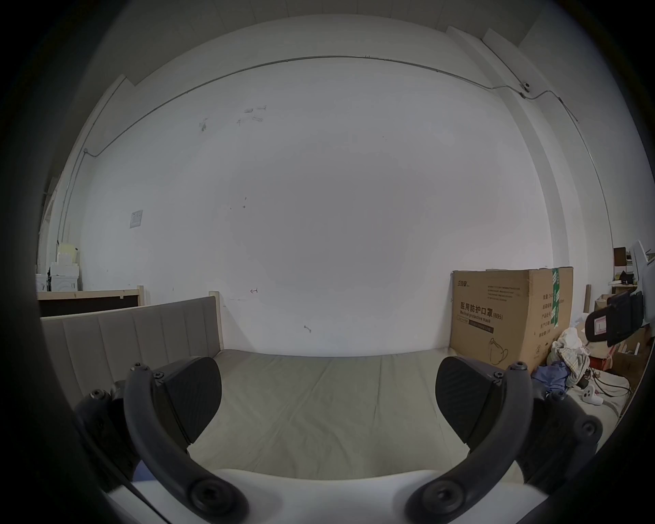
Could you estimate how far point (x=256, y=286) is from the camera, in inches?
Approximately 44.7 in.

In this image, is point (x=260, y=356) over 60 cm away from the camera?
Yes.

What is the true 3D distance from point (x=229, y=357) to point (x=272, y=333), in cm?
Approximately 30.6 cm.

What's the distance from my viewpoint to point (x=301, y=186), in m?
Approximately 1.157 m.

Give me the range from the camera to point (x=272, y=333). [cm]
Approximately 111.3 cm.

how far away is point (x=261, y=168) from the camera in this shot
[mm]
Approximately 1178 mm.

